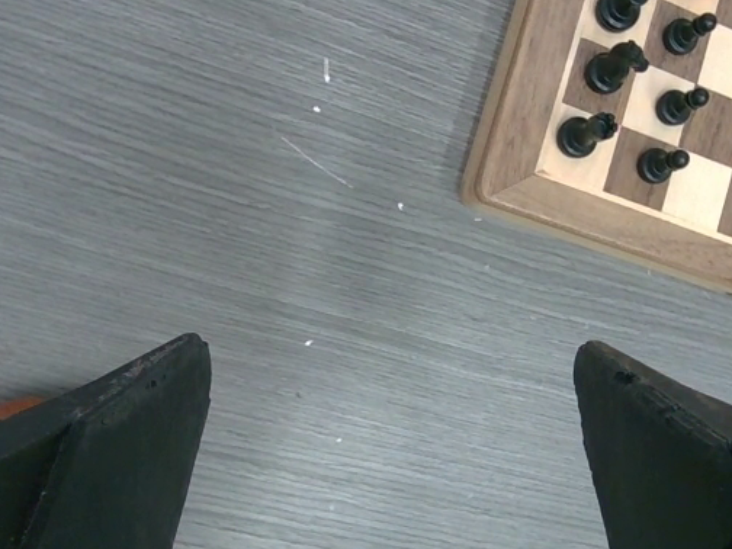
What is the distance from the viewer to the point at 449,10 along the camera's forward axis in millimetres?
285

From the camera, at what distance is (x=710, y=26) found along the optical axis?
0.827 feet

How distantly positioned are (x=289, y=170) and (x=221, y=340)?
7.9 centimetres

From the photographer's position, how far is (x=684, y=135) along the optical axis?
0.902 feet

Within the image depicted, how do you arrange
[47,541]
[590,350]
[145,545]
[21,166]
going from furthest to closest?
[21,166] → [590,350] → [145,545] → [47,541]

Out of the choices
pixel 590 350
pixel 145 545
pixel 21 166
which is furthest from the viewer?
pixel 21 166

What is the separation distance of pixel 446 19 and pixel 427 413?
180 mm

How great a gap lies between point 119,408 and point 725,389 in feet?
1.005

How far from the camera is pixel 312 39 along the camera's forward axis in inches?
10.85

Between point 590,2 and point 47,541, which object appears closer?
point 47,541

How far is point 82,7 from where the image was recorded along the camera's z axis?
0.857 feet

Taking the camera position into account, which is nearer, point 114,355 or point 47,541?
point 47,541

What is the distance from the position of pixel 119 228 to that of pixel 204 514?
126 mm

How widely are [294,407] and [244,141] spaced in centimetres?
11.7

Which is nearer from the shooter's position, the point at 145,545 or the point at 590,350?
the point at 145,545

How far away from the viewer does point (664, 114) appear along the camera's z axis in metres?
0.269

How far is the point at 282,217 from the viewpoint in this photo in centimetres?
27.4

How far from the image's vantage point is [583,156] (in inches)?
10.35

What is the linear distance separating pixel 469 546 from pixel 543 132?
0.630 feet

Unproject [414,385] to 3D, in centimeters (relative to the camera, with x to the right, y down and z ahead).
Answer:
(2.3, 5.1, 28.5)

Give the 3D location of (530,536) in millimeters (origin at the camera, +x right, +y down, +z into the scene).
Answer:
(79, 125, 294)

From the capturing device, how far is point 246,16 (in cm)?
27.1

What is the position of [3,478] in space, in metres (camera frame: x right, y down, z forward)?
(-0.042, 0.024, 0.075)
